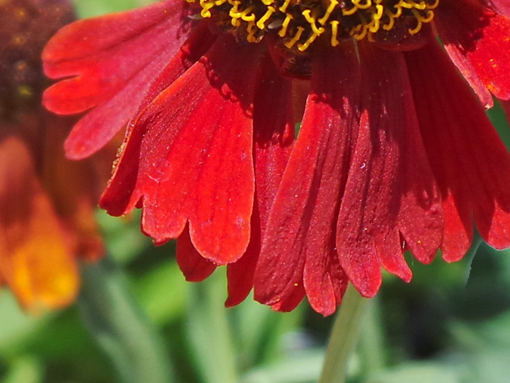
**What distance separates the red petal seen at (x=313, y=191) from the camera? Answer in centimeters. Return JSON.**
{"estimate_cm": 8.0}

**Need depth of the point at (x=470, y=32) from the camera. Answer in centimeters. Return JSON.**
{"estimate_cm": 8.1}

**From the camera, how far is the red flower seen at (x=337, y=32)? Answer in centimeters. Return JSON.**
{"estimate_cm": 8.1}

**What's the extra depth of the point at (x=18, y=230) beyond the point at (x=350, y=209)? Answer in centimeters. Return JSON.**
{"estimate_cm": 3.1}

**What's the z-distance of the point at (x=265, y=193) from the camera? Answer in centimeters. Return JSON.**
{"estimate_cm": 8.2}

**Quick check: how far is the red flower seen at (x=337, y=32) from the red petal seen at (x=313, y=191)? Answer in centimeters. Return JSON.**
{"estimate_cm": 1.0}

